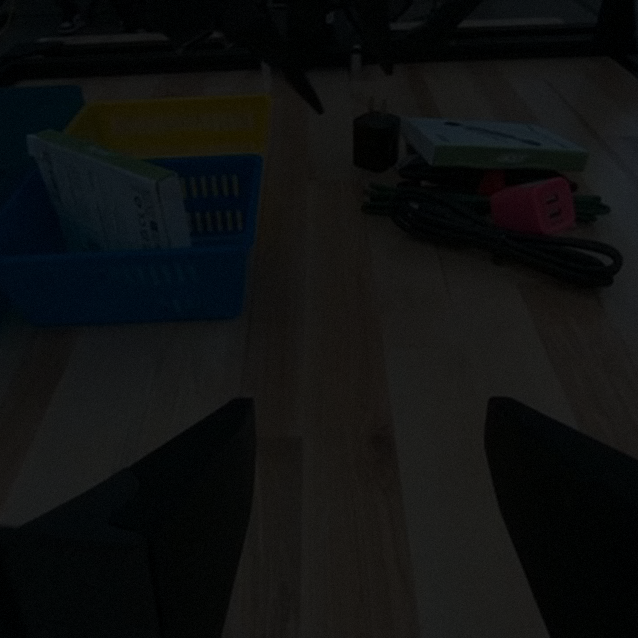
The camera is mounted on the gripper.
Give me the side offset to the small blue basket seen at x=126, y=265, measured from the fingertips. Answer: Roughly 11.6 cm left for the small blue basket seen at x=126, y=265.
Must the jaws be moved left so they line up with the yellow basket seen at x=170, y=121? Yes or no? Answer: Yes
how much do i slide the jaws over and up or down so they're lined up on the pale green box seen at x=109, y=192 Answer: Approximately 13.1 cm left and 1.6 cm up.
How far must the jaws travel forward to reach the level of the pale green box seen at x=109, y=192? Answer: 22.7 cm.
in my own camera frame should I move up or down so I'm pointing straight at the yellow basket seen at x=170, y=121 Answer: Up in the wrist-cam view.
